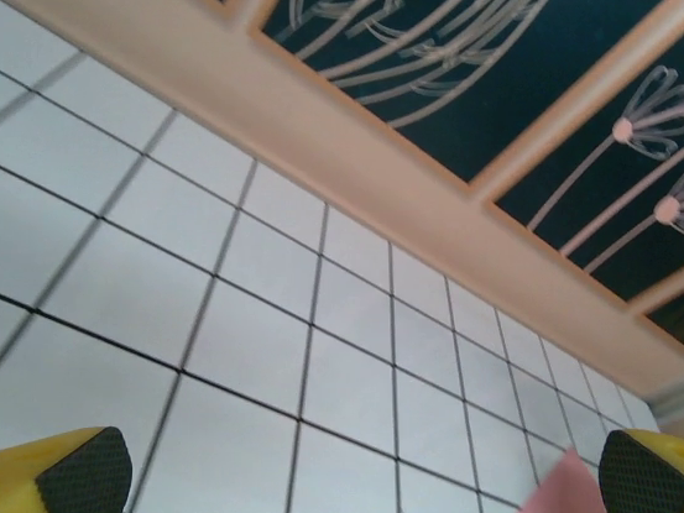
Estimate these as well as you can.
<question>From the camera, how far is point (78, 477)? Tell me briefly.</question>
<answer>Maybe 8.0 centimetres.</answer>
<question>Which one is less deep in the scene, point (427, 420) or point (485, 275)? Tell me briefly.</question>
<answer>Point (427, 420) sits closer.</answer>
<question>Which is closer to the camera if you compare point (63, 174) and point (412, 160)? Tell me briefly.</question>
<answer>It looks like point (63, 174) is nearer.</answer>
<question>Point (485, 275) and point (539, 448): distance? Tell me briefly.</question>
<answer>My estimate is 25.0 centimetres.</answer>
<question>Quick sanity check: point (178, 25) more than 26 centimetres out from the camera? Write 1 for yes and 0 for no.</question>
<answer>1</answer>
<question>How far away does point (539, 448) sit from the point where this was shot? Tell me briefly.</question>
<answer>Approximately 55.7 centimetres.</answer>
